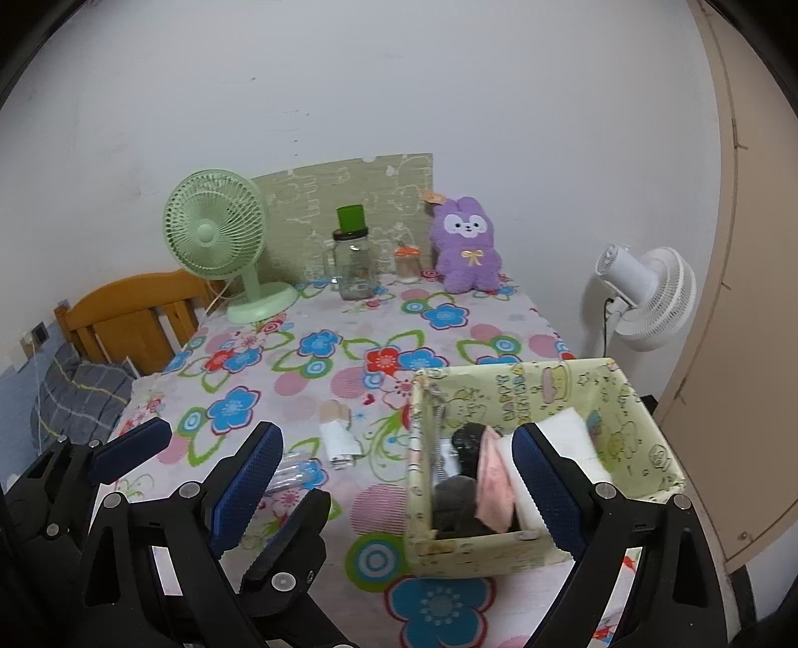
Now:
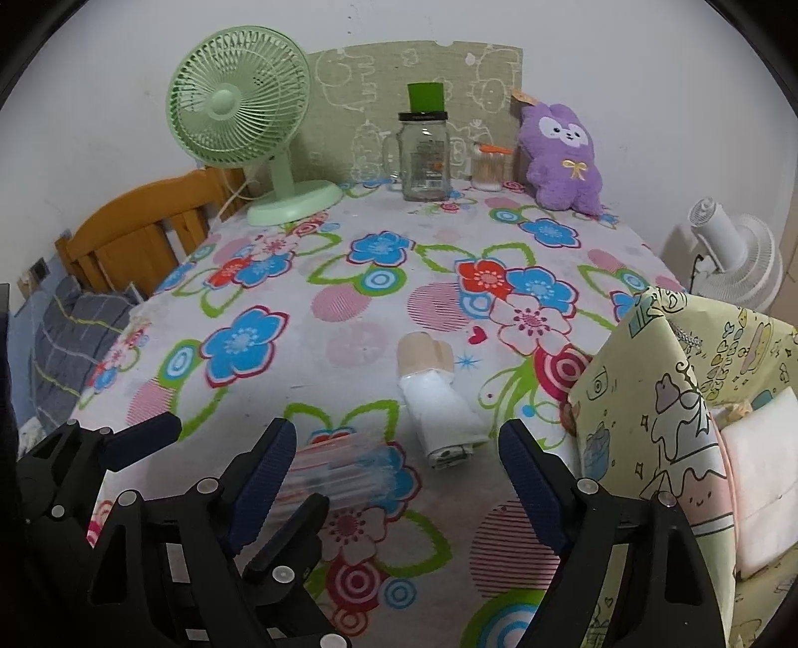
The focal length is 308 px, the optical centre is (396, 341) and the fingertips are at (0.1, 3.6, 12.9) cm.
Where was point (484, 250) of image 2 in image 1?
[388, 340]
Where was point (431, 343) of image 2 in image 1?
[337, 406]
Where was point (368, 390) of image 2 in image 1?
[304, 432]
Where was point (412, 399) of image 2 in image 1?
[324, 436]
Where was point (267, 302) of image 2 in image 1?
[246, 383]
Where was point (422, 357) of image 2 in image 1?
[330, 414]
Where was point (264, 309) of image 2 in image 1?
[245, 388]
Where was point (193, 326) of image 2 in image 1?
[198, 398]
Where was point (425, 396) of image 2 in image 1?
[330, 433]
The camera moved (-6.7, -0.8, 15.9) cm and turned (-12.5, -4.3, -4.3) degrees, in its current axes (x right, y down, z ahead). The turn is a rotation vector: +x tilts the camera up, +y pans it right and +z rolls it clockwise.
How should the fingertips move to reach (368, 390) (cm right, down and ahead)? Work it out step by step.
Match in image 1: (304, 432)
Lens distortion: too large to triangulate
Depth ≈ 19.8 cm
Right of the camera = (x - centre x) × depth / focal length = (368 - 396) × 19.8 / 308 = -1.8 cm
Down from the camera = (y - centre y) × depth / focal length = (390 - 341) × 19.8 / 308 = 3.2 cm
From the fingertips = (right, down, depth) - fingertips = (-1.8, 3.2, 19.8) - (0.1, 3.6, 12.9) = (-1.9, -0.4, 6.9) cm
Between the fingers? no
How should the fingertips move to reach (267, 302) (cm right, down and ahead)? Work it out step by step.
Match in image 1: (246, 383)
Lens distortion: small
Corrected for the turn = (246, 383) rotated by (12.5, 4.3, 4.3) degrees = (274, 305)
Parallax in x = 274 - 267 = 7 px, too small to triangulate
Depth ≈ 27.8 cm
Right of the camera ≈ -12.5 cm
Down from the camera ≈ -3.8 cm
From the fingertips = (right, down, depth) - fingertips = (-12.5, -3.8, 27.8) - (0.1, 3.6, 12.9) = (-12.6, -7.4, 14.9) cm
Between the fingers? no
